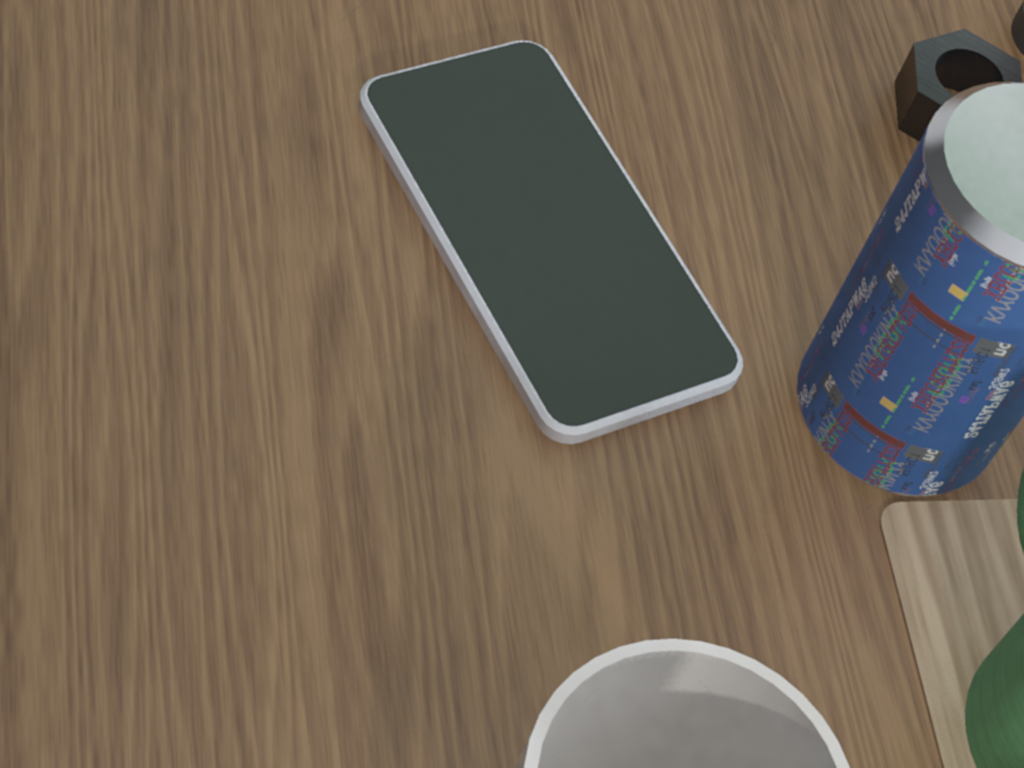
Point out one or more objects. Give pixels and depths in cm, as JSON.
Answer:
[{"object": "phone", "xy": [549, 241], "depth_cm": 64.7}]

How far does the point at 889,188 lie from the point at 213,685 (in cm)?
29.3

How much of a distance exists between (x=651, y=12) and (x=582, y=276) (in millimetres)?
129

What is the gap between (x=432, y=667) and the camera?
568 millimetres

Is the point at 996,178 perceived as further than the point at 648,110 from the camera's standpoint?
No

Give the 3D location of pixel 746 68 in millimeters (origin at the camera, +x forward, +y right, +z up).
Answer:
(716, 82, 110)

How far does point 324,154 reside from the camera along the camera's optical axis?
0.660 metres

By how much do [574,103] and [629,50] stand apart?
42 millimetres

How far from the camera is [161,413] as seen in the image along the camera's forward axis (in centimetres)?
59.6

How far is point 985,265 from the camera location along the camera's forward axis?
53.6cm

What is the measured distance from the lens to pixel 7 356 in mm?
597

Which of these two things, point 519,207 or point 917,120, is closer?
point 519,207

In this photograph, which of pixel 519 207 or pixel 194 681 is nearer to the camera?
pixel 194 681

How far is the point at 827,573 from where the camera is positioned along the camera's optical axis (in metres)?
0.609

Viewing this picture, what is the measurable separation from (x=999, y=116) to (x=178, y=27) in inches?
10.83

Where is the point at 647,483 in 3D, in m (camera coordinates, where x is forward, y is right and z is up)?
(0.614, 0.040, -0.030)

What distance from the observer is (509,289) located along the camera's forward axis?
0.634 m

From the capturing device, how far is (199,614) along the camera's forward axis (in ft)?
1.849
